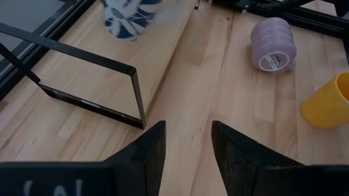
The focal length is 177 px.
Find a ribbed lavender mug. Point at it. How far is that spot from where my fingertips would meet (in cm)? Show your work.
Where the fingertips would meet: at (192, 130), depth ~ 11.0 cm
Ribbed lavender mug: at (272, 44), depth ~ 36.8 cm
Ahead = object depth - fingertip depth = 36.8 - 11.0 = 25.8 cm
Right of the fingertips ~ 19.4 cm
Down from the fingertips ~ -13.5 cm
Total distance = sqrt(ahead**2 + right**2 + down**2) = sqrt(25.8**2 + 19.4**2 + (-13.5)**2) = 35.0 cm
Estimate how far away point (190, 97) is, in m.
0.377
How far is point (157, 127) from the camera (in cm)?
9.4
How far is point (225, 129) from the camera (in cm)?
9.1
